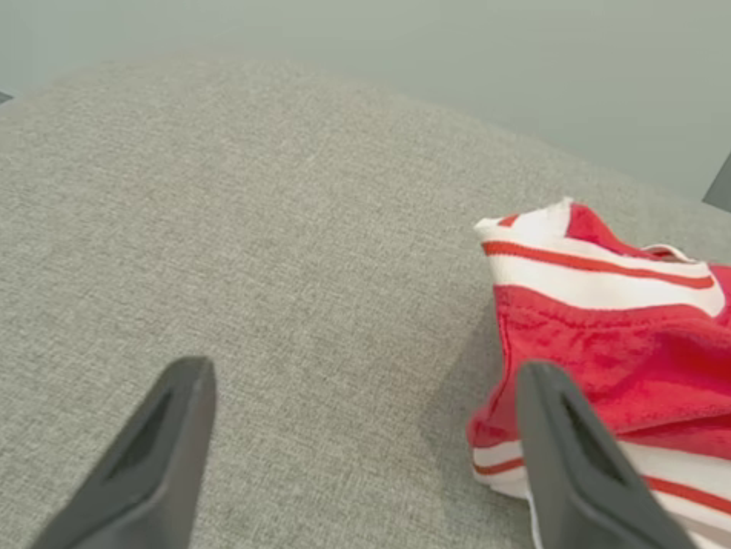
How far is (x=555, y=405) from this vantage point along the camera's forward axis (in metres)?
0.094

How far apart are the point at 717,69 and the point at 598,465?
2.286 ft

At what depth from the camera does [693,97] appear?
2.318 feet

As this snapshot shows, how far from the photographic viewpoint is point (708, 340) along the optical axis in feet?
0.634

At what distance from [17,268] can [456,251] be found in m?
0.169

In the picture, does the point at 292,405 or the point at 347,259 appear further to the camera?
the point at 347,259

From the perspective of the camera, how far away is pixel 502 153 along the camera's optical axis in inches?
16.46

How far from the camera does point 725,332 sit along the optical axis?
0.644 ft

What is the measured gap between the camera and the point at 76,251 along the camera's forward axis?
270 mm

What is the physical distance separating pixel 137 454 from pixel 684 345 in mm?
151

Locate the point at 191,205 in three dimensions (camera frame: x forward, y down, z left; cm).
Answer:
(30.8, -2.8, 7.1)

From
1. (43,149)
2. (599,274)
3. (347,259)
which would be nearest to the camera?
(599,274)

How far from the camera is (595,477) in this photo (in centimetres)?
8.2

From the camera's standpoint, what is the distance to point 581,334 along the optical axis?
185 mm

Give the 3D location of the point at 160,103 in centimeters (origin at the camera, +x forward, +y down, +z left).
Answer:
(39.0, -8.7, 10.5)

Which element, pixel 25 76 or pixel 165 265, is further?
pixel 25 76

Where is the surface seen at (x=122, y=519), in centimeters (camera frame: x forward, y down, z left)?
(7.6, 2.6, 2.6)

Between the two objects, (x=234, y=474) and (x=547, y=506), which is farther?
(x=234, y=474)

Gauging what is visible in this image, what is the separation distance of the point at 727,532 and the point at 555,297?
7.5 cm

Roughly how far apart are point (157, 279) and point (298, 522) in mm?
109

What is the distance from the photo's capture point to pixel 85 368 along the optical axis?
226 mm

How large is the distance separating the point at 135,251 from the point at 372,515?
13.5cm

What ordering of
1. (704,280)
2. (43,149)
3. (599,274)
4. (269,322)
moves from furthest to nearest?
(43,149) → (269,322) → (704,280) → (599,274)
